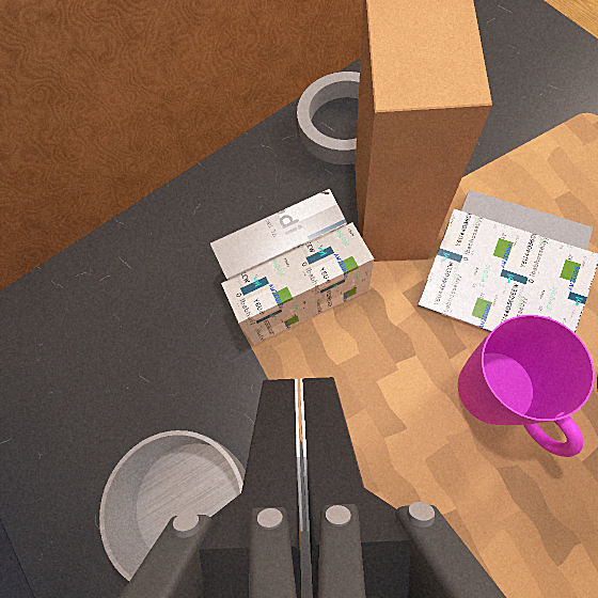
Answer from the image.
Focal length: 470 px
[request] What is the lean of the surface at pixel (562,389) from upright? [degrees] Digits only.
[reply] 3
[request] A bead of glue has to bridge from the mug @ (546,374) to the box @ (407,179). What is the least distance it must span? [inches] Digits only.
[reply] 4
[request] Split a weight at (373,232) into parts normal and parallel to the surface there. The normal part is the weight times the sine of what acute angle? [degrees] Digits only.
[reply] 0
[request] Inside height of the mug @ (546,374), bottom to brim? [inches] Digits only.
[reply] 4
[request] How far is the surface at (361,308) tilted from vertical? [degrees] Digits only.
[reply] 90
